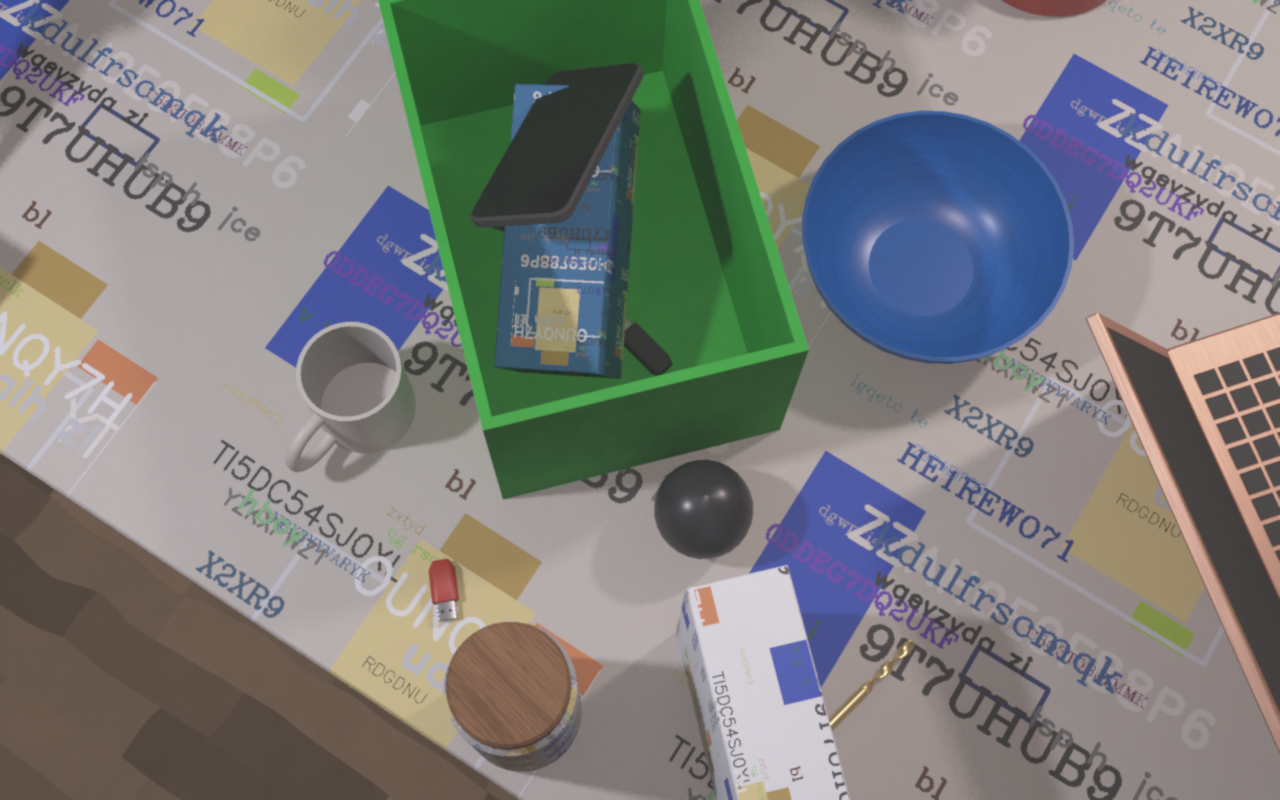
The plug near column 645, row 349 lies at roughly 1086 mm from the camera.
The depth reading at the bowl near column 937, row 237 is 1127 mm.
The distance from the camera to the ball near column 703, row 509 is 1000 mm.
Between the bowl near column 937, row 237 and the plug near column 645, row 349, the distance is 233 mm.
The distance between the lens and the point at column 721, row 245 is 1097 mm.
